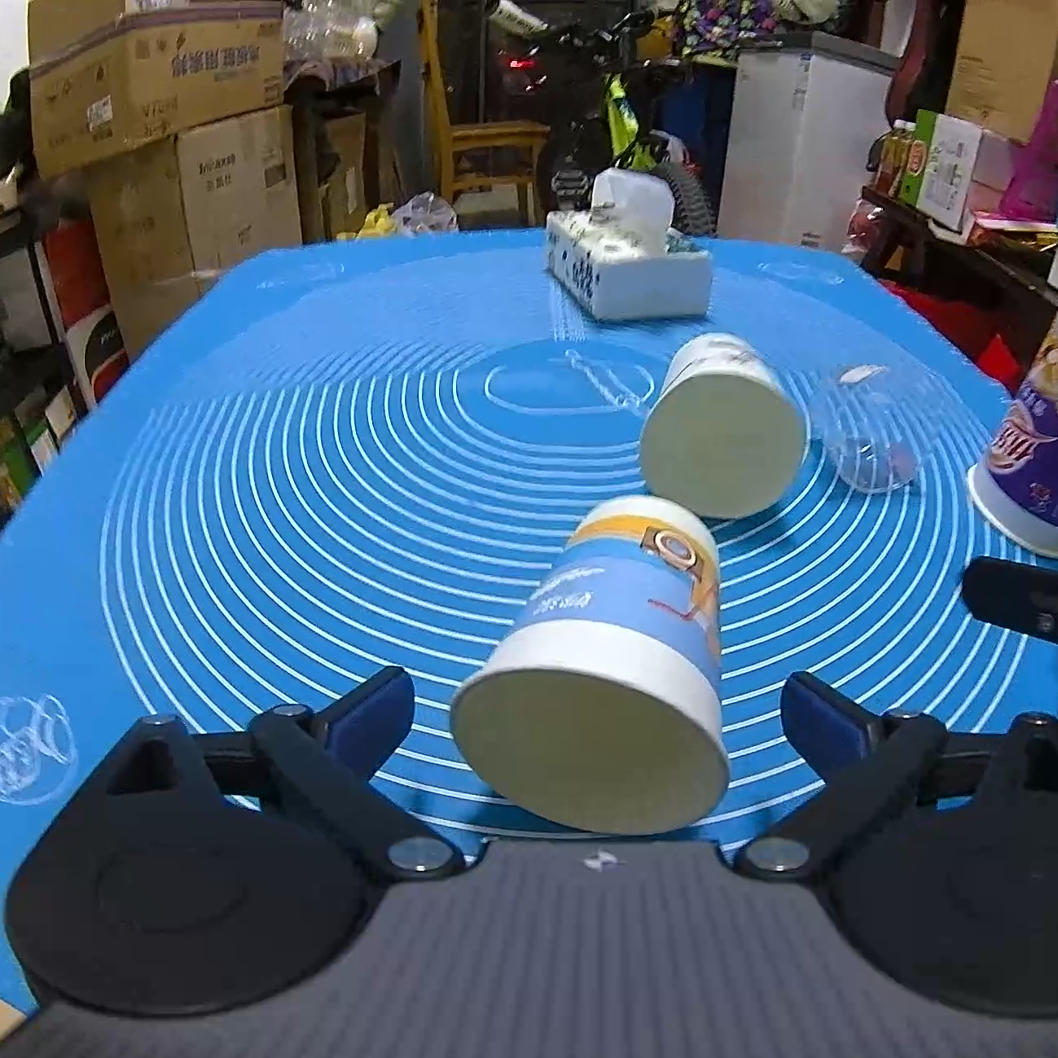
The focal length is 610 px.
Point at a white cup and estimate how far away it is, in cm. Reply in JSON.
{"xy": [723, 428], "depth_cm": 23.5}
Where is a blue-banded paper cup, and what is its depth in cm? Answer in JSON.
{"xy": [609, 660], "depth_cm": 11.9}
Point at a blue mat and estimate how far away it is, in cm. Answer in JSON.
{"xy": [275, 489], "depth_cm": 25.7}
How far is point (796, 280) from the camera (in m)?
0.517
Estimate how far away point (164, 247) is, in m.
0.724
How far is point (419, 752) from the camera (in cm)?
17.2
